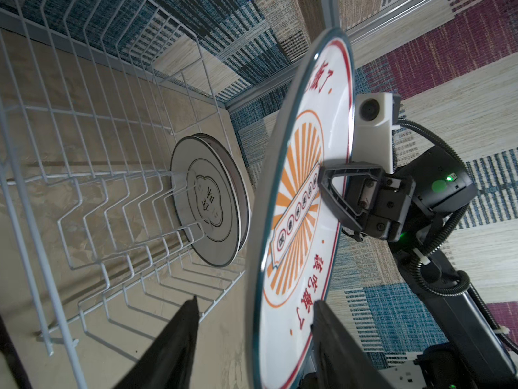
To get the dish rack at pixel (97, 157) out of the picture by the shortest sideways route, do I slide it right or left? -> left
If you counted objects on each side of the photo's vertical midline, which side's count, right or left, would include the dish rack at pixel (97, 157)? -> left
